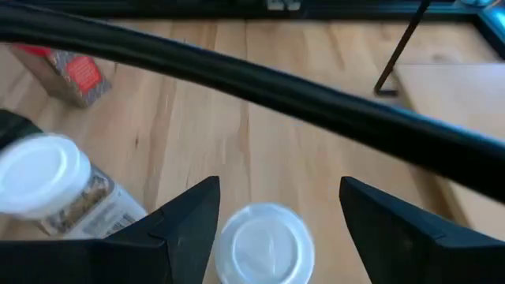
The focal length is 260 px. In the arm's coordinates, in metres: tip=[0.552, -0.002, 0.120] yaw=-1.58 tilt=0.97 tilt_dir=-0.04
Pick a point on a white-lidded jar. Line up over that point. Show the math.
White-lidded jar: at (58, 193)
Going straight down, the gripper lands at: (275, 205)
Error right in the picture ≈ -0.111 m
Error up in the picture ≈ 0.005 m
Picture right, in the arm's axes = (cos(yaw), sin(yaw)) = (cos(-1.58), sin(-1.58)) = (-0.009, -1.000)
Picture up, in the arm's axes = (-sin(yaw), cos(yaw)) = (1.000, -0.009)
Move = error right · picture right + error up · picture up = -0.111 · (-0.009, -1.000) + 0.005 · (1.000, -0.009) = (0.006, 0.111) m
New position = tip + move = (0.552, -0.002) + (0.006, 0.111) = (0.558, 0.109) m
Length of the move = √(0.006² + 0.111²) = 0.111 m
Lined up already (within 0.02 m)? 0.111 ≥ 0.02, so no
